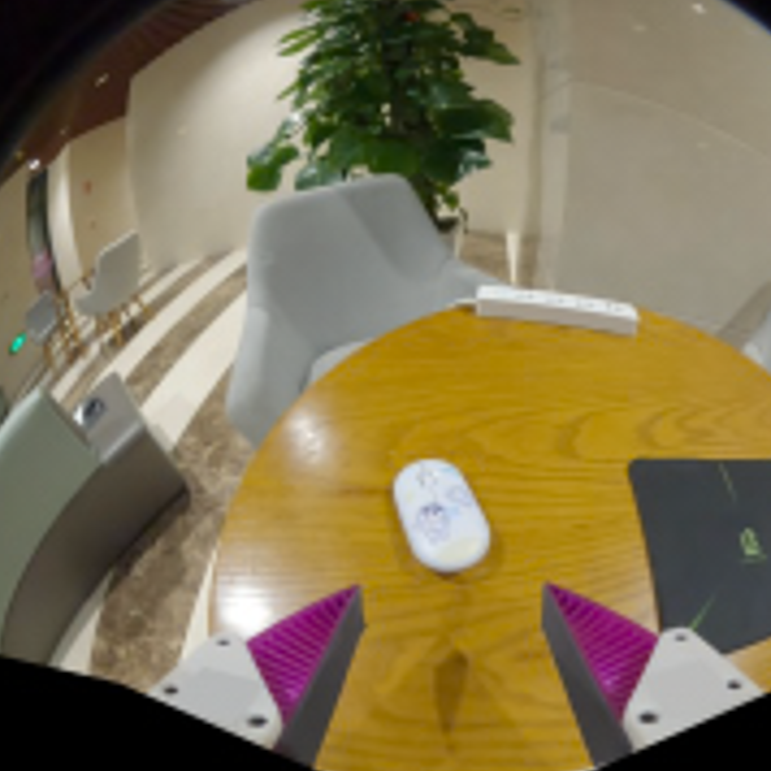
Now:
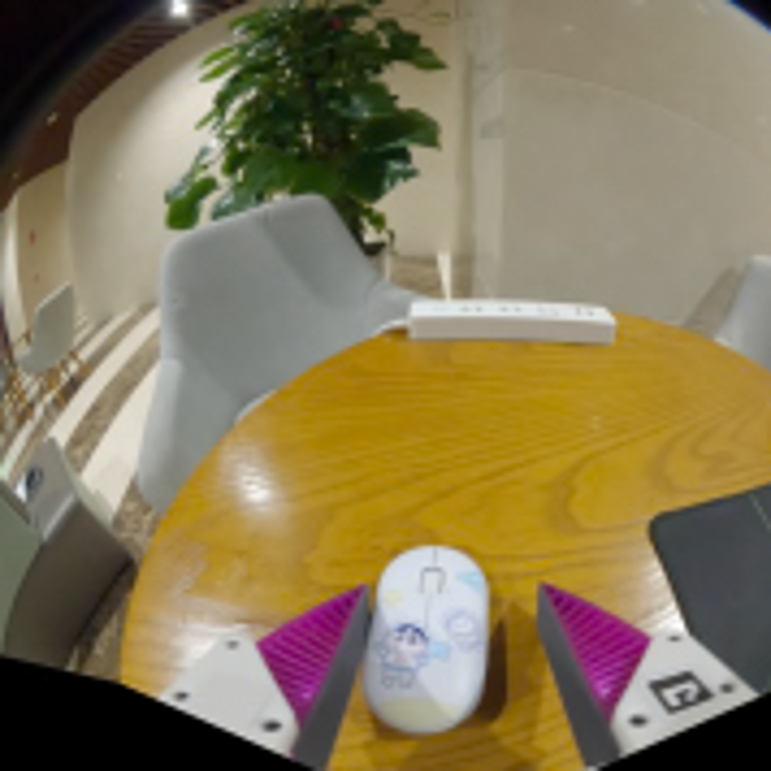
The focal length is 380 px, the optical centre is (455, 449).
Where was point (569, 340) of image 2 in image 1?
[599, 328]
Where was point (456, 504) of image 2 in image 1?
[495, 430]
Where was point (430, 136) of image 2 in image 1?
[504, 128]
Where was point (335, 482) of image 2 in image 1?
[414, 408]
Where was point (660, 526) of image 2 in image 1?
[636, 468]
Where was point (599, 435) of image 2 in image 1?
[606, 400]
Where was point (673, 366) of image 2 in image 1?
[682, 359]
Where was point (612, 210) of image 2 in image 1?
[663, 217]
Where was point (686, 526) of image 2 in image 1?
[657, 472]
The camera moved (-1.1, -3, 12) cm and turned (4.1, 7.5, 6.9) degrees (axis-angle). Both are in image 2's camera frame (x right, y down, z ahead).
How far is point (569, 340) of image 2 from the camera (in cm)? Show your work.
Match in image 1: (599, 328)
Lens distortion: too large to triangulate
Estimated depth ≈ 40.1 cm
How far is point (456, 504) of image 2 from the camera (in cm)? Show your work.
Match in image 1: (495, 430)
Lens distortion: small
Corrected for the turn = (495, 430) rotated by (-4.1, -7.5, -6.9) degrees = (444, 456)
Shift in y = 456 - 504 = -48 px
Pixels from centre = 456 - 449 = 7 px
Depth = (focal length × move down - pixels from centre × move ahead) / shift = (380 × (-3) - 7 × 12) / (-48) = (-1140 - 84) / (-48) = -1224 / (-48) = 25.5 cm
